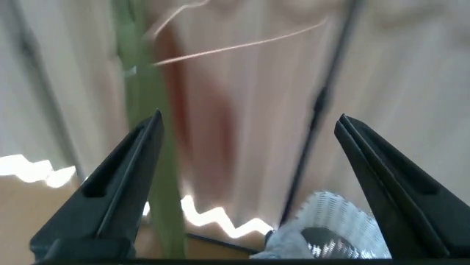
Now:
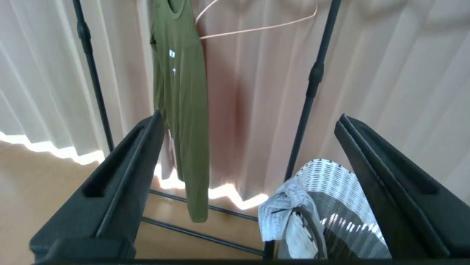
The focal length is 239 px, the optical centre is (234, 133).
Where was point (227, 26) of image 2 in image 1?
[209, 37]
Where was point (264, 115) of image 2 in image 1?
[257, 138]
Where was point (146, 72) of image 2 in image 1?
[115, 89]
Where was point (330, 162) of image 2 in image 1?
[335, 196]
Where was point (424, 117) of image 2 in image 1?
[445, 141]
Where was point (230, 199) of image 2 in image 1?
[219, 225]
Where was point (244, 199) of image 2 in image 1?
[236, 225]
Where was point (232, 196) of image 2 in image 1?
[222, 222]
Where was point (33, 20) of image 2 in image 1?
out of view
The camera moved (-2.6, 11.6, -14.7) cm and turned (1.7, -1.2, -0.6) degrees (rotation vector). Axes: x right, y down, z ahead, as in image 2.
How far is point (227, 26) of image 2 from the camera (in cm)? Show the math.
In image 1: (209, 37)
Lens distortion: small
With the camera's turn undone = (209, 37) rotated by (-1.7, 1.2, 0.6) degrees = (215, 45)
Disparity in y = 45 − 26 = 19 px
Pixels from centre = 45 − 133 = -88 px
Depth = (focal length × move down − pixels from centre × move ahead) / disparity = (239 × 11.6 − (-88) × (-14.7)) / 19 = (2772.4 − 1293.6) / 19 = 1478.8 / 19 = 77.8 cm
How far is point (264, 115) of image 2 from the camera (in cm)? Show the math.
In image 1: (257, 138)
Lens distortion: small
With the camera's turn undone = (257, 138) rotated by (-1.7, 1.2, 0.6) degrees = (262, 145)
Disparity in y = 145 − 115 = 30 px
Pixels from centre = 145 − 133 = 12 px
Depth = (focal length × move down − pixels from centre × move ahead) / disparity = (239 × 11.6 − 12 × (-14.7)) / 30 = (2772.4 − (-176.4)) / 30 = 2948.8 / 30 = 98.3 cm
